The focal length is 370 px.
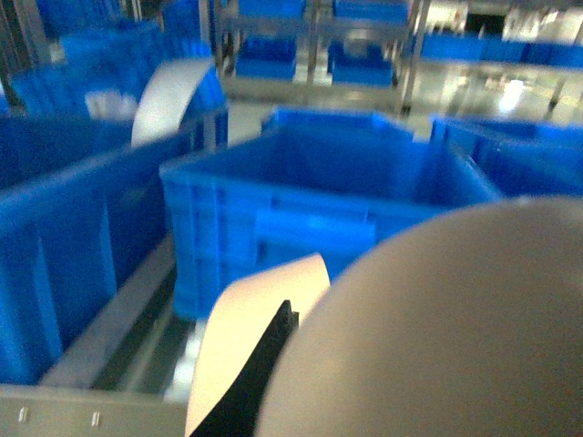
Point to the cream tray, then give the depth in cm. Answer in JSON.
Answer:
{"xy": [437, 337], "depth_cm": 5.5}

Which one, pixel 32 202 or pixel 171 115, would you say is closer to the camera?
pixel 32 202

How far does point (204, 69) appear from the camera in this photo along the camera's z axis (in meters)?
0.628

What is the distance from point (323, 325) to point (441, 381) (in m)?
0.023

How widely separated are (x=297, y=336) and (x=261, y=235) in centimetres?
24.6

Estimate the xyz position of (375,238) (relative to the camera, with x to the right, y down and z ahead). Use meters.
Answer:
(0.064, 0.010, 0.305)

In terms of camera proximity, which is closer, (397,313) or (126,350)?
(397,313)

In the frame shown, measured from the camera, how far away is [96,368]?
0.999 ft

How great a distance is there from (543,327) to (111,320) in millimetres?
384

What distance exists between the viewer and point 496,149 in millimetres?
644

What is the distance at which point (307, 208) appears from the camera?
317mm

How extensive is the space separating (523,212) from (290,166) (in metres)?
0.674

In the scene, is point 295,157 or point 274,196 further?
point 295,157

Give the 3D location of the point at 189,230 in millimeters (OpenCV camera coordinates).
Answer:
(-106, 3, 358)

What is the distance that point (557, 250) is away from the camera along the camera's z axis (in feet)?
0.204

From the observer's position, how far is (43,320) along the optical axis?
0.302 m

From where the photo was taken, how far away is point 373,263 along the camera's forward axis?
0.073 m

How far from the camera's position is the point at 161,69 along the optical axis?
2.127 feet
